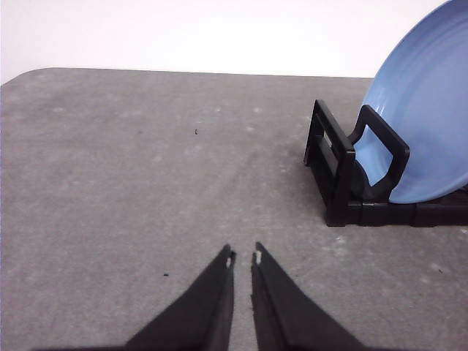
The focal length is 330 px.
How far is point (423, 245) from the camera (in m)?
0.296
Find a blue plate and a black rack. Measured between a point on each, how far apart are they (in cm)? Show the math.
Blue plate: at (418, 91), depth ≈ 35.9 cm
Black rack: at (353, 202), depth ≈ 30.9 cm
Gap across the image ≈ 14.4 cm
Depth gap = 35.9 - 30.9 = 5.0 cm
Total distance = sqrt(gap across the image^2 + depth gap^2) = sqrt(14.4^2 + 5.0^2) = 15.2 cm
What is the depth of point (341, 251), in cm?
28.4
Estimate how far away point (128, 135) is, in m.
0.449
